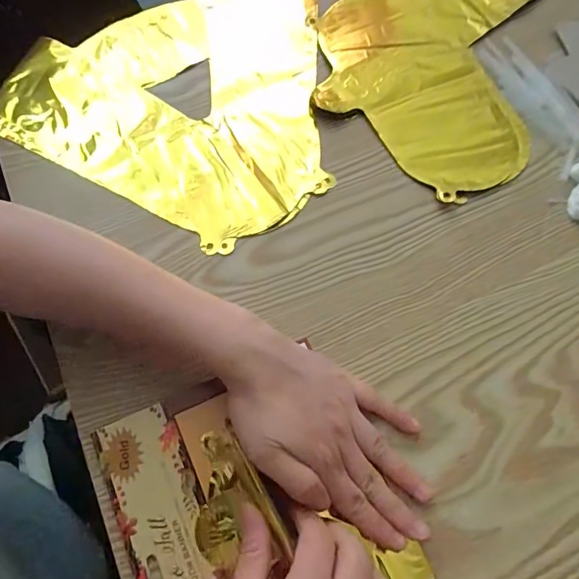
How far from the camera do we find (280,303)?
338 mm

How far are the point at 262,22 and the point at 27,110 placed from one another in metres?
0.273

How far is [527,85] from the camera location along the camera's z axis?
0.439 metres

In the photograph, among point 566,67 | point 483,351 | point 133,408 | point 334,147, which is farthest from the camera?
point 566,67

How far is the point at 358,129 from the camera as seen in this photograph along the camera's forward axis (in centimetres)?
40.6

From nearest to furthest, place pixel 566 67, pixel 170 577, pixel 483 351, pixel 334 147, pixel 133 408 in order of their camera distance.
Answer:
1. pixel 170 577
2. pixel 133 408
3. pixel 483 351
4. pixel 334 147
5. pixel 566 67

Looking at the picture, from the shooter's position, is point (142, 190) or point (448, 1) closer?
point (142, 190)

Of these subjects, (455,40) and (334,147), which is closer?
(334,147)

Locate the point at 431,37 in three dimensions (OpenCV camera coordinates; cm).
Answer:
(14.0, -25.5, 45.3)

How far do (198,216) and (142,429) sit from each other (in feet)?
0.569

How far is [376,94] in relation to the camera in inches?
16.58

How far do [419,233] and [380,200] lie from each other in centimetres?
4.3

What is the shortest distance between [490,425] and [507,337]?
2.63 inches

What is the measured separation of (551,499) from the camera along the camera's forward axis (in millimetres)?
305

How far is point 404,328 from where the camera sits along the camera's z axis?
339mm

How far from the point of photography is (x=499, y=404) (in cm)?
32.4

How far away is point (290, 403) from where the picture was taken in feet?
0.850

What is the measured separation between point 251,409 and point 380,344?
0.120m

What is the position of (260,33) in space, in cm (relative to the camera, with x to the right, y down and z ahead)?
(-3.5, -29.1, 48.5)

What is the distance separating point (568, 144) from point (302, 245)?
10.09 inches

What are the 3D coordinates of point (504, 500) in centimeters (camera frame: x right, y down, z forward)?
(13.4, 13.3, 30.2)

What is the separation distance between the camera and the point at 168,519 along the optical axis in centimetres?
27.2

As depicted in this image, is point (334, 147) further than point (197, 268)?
Yes
